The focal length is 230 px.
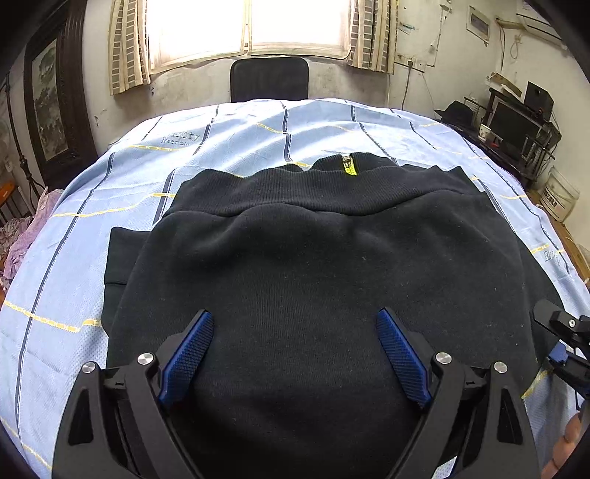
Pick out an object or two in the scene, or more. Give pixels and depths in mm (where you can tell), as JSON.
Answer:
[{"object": "black sweater", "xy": [317, 279], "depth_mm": 118}, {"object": "purple cloth", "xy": [17, 236]}, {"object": "white bucket", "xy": [558, 195]}, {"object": "light blue checked sheet", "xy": [111, 184], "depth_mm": 249}, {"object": "monitor", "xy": [516, 125]}]

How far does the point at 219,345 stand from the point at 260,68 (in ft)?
4.356

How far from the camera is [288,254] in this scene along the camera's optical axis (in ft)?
0.404

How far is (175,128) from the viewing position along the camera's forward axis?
1.293 feet

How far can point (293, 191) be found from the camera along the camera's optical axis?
147mm

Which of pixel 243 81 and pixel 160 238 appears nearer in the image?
pixel 160 238

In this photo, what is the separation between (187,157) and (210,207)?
0.204 m

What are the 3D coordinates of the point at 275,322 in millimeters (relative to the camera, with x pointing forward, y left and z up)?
(106, 10, -35)

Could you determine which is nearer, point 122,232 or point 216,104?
point 122,232

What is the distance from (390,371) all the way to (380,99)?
1499 mm

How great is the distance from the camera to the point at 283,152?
29.9cm

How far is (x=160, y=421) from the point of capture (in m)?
0.042

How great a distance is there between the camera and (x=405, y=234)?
130mm

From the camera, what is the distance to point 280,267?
0.121m

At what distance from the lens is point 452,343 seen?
9.5cm

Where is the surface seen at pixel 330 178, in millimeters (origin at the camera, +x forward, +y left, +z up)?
(160, -25, 53)

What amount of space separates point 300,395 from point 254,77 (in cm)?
134.4

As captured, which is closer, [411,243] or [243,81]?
[411,243]
